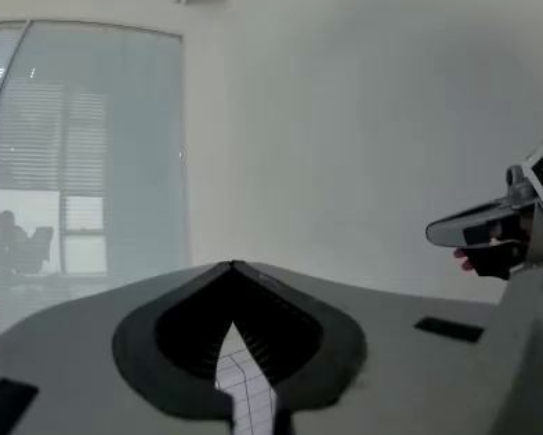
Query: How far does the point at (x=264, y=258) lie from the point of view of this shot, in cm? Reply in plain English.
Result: From the lens, the point at (x=264, y=258) is about 99.8 cm away.
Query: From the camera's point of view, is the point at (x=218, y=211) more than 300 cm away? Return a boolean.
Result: false
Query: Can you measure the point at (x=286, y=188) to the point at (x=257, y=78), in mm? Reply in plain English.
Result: The estimated distance from the point at (x=257, y=78) to the point at (x=286, y=188) is 587 mm.
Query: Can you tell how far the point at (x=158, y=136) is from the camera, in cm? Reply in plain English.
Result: Along the camera's viewing axis, the point at (x=158, y=136) is 90.8 cm out.
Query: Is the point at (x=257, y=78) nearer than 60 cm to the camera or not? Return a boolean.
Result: false
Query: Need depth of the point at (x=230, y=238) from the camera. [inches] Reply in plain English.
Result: From the viewpoint of this photo, the point at (x=230, y=238) is 44.9 in away.
